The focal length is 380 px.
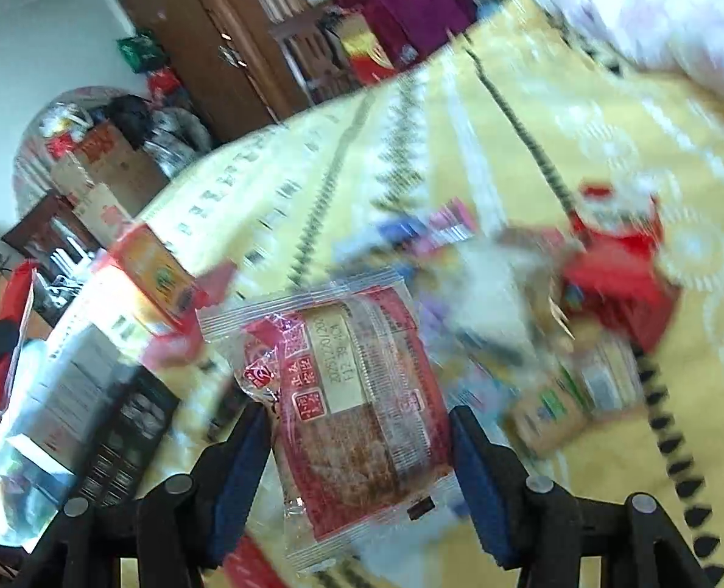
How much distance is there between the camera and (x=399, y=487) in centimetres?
9.4

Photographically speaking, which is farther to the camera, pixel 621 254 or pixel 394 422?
pixel 621 254

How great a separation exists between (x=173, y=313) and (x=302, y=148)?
54.4cm

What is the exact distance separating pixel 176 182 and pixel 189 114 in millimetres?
1494

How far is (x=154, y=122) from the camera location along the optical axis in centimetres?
189.2

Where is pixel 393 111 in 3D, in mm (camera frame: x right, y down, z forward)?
(71, -421, 785)

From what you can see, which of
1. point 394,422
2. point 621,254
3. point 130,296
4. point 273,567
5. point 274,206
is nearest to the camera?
point 394,422

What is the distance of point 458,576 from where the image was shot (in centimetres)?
15.0

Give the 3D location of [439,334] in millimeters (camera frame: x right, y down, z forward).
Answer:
(56, 29, 265)

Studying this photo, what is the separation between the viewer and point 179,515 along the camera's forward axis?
6.1cm

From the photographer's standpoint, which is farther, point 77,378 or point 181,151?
point 181,151

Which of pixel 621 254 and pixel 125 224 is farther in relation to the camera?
pixel 125 224

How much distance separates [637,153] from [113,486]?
0.659m

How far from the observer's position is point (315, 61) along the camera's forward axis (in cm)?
168.2

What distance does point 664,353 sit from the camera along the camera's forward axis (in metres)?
0.187

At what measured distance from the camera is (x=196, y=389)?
0.371m

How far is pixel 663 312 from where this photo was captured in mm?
194

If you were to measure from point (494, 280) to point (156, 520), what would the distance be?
234 mm

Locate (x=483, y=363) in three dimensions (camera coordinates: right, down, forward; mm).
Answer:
(80, 45, 234)

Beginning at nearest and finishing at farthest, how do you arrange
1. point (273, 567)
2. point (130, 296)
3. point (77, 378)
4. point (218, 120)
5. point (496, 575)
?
point (496, 575)
point (273, 567)
point (77, 378)
point (130, 296)
point (218, 120)

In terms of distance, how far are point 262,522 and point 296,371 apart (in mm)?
183

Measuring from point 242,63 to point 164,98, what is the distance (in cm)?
61.6

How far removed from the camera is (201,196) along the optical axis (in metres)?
0.915
